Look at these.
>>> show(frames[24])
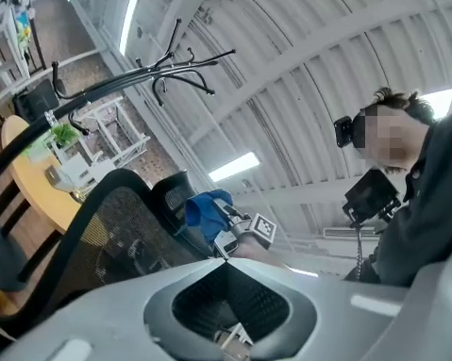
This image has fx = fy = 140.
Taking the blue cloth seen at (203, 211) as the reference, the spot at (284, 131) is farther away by five feet.
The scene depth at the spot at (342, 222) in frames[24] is seven feet.
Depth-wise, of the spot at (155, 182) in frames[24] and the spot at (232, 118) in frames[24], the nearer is the spot at (232, 118) in frames[24].
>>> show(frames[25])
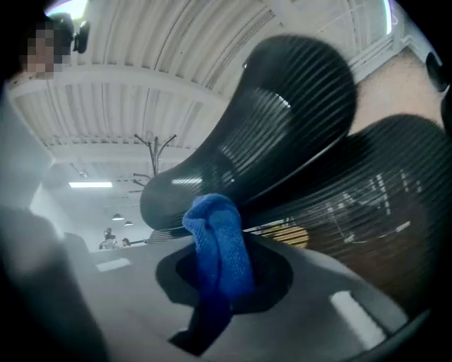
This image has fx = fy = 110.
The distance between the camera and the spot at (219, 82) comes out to five feet.
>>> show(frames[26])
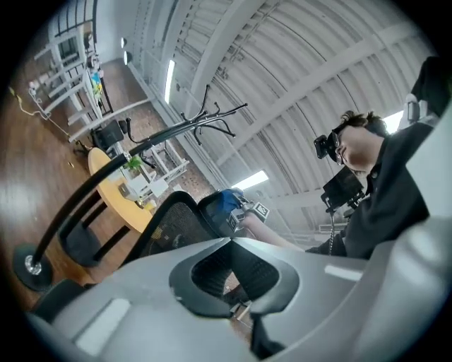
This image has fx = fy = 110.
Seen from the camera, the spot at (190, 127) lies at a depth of two feet.
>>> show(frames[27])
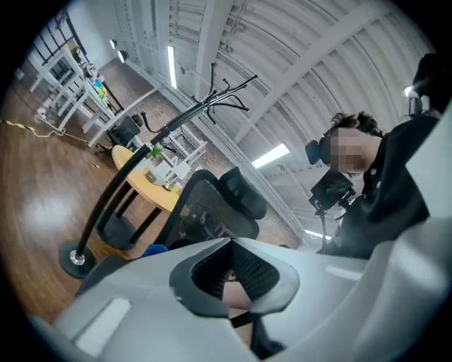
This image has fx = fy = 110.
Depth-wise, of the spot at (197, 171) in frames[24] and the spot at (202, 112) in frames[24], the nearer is the spot at (202, 112) in frames[24].
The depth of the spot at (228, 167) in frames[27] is eleven feet.
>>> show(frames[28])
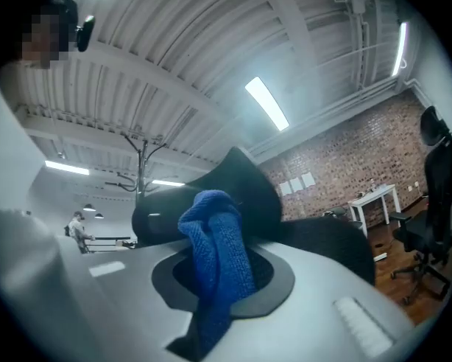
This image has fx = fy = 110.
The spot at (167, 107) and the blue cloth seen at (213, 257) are seven feet apart.
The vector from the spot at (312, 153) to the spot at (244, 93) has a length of six feet.
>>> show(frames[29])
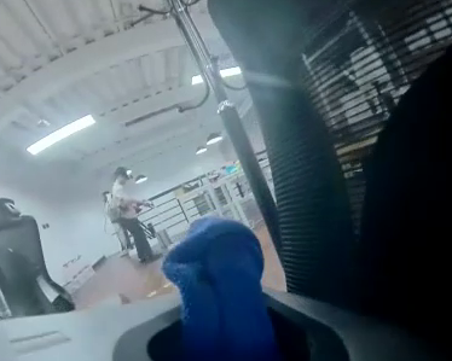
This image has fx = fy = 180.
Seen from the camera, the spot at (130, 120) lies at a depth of thirteen feet.
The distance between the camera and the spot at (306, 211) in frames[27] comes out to ten feet.
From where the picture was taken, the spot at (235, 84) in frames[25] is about five feet away.
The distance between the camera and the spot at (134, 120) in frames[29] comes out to thirteen feet.
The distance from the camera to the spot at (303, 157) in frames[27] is seven feet.
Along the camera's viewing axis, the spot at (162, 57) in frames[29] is nine feet out.
